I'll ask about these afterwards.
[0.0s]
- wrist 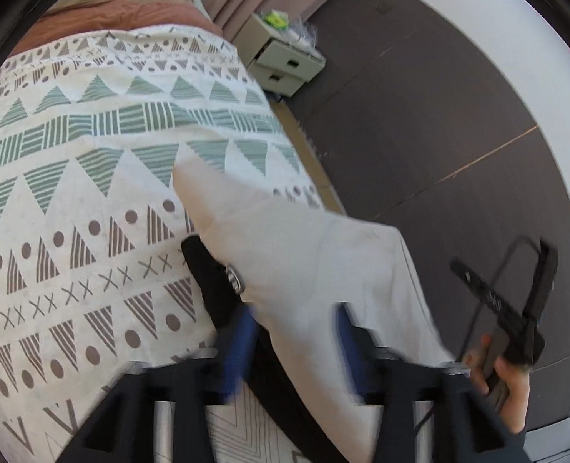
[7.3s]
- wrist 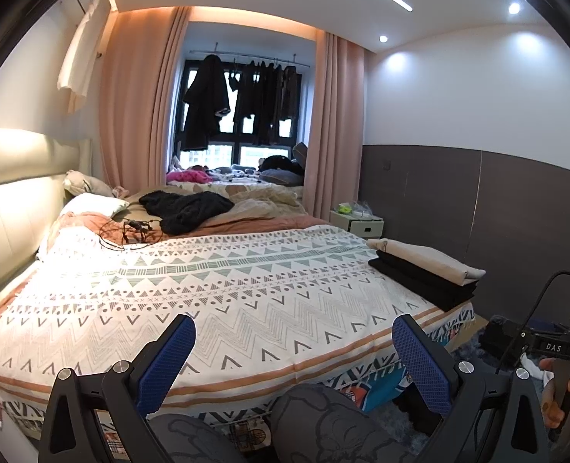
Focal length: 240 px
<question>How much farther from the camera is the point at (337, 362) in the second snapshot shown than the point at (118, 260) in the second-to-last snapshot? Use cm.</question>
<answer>23.1 centimetres</answer>
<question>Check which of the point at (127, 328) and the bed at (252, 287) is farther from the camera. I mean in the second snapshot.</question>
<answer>the bed at (252, 287)</answer>
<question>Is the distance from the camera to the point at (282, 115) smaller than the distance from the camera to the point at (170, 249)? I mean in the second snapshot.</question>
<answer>nope</answer>
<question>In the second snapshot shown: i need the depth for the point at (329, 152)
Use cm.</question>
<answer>202.0 centimetres</answer>
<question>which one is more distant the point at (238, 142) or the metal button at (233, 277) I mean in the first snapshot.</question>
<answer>the point at (238, 142)</answer>
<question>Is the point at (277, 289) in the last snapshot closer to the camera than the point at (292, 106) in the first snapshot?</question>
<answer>yep</answer>
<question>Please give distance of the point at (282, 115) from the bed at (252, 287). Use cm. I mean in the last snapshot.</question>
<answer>202.5 centimetres</answer>
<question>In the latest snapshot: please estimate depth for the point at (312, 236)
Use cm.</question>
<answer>125.7 centimetres</answer>
